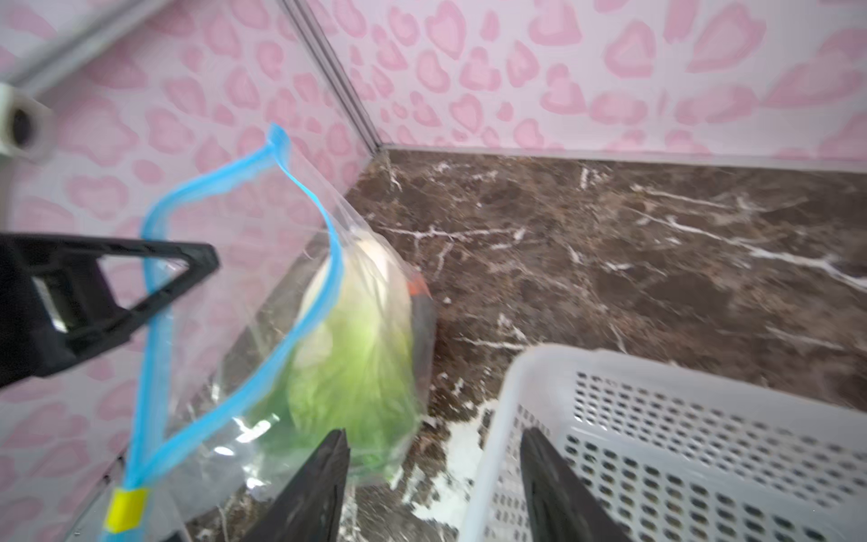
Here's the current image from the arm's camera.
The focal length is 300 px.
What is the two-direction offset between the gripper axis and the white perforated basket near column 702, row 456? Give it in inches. 8.4 inches to the right and 5.4 inches down.
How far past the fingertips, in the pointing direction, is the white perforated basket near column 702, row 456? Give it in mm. Approx. 86 millimetres.
